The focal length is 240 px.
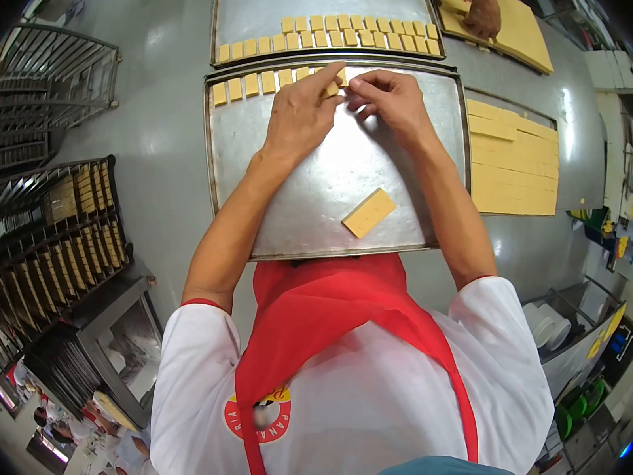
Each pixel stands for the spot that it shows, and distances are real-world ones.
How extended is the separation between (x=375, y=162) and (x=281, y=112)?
0.173 m

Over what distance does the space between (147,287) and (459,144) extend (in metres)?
1.834

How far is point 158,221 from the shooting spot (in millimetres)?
1349

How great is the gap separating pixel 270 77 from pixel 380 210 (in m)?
0.273

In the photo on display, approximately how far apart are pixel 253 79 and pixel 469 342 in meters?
0.480

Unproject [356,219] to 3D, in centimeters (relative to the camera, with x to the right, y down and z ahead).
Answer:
(6.0, -2.8, 36.9)

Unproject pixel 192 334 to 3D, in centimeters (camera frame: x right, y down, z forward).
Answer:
(-13.8, 10.7, 23.1)

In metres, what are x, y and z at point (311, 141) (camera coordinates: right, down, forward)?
(-0.005, -0.114, 0.275)

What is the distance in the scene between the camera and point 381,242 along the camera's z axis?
1.318ft

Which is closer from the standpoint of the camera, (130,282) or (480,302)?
(480,302)

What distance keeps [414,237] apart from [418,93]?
237mm

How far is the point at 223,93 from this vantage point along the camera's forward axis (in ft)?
1.049

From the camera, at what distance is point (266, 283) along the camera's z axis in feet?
1.710

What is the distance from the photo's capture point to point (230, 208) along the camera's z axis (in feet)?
0.991

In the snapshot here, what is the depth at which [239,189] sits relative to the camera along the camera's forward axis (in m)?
0.299

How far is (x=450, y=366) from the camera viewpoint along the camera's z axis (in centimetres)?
20.4

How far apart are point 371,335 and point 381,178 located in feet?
0.783

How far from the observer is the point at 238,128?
347 millimetres

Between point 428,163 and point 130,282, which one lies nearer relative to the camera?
point 428,163

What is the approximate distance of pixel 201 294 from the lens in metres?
0.297
